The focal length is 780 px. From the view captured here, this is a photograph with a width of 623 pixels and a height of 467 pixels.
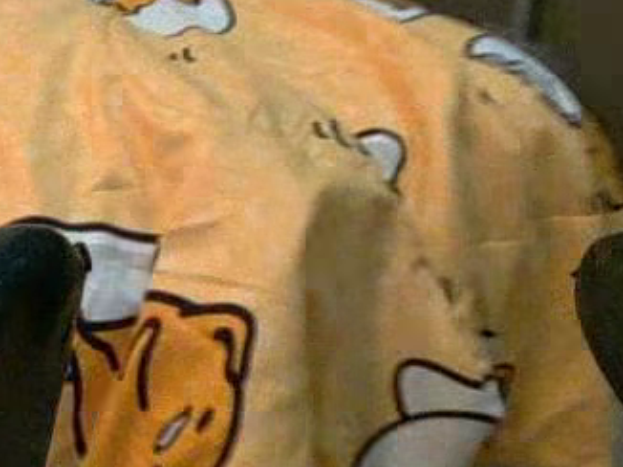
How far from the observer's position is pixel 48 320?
88 mm

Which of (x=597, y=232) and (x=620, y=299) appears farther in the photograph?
(x=597, y=232)

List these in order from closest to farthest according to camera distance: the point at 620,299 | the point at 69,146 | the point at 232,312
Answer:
the point at 620,299
the point at 232,312
the point at 69,146

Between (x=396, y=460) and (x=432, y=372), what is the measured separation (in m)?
0.062

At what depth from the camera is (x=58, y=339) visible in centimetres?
9.3

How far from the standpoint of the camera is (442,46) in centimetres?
67.6

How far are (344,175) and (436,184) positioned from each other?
11.0cm

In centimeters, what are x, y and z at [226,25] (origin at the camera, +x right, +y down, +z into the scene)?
(-7.9, -19.0, 70.1)

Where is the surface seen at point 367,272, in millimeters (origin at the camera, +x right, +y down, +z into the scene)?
(34, 24, 485)

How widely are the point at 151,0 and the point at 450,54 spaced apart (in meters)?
0.310

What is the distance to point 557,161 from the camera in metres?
0.635

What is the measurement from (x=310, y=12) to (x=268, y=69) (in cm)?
14.6

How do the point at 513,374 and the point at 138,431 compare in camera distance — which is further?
the point at 513,374

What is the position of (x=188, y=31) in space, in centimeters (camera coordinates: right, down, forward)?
(-11.0, -17.8, 67.4)

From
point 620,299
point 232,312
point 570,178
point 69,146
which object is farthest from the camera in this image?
point 570,178

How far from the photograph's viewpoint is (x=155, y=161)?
46.3 cm

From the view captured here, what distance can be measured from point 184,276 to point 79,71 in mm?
185

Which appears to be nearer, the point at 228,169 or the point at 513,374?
the point at 228,169

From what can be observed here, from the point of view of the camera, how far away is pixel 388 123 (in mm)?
578

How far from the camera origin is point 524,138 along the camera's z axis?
2.012 ft

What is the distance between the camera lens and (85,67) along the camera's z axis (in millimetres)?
514

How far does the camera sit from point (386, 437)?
514 mm

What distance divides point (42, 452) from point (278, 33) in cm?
63.2
